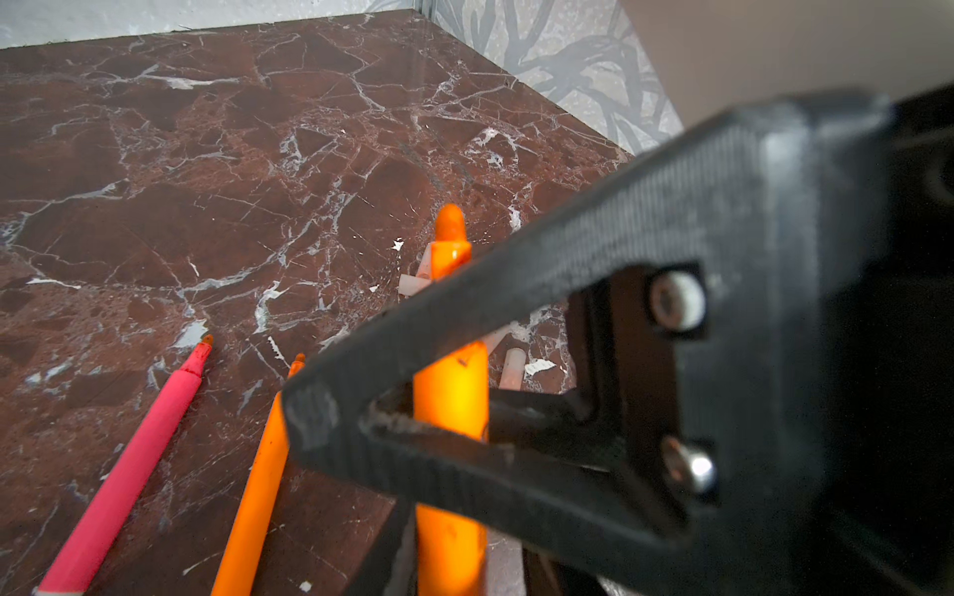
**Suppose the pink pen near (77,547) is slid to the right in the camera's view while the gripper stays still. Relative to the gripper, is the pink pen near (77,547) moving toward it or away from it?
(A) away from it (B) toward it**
B

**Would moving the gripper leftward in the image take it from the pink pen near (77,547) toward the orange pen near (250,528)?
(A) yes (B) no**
B

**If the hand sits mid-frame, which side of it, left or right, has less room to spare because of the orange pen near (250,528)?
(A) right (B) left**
B

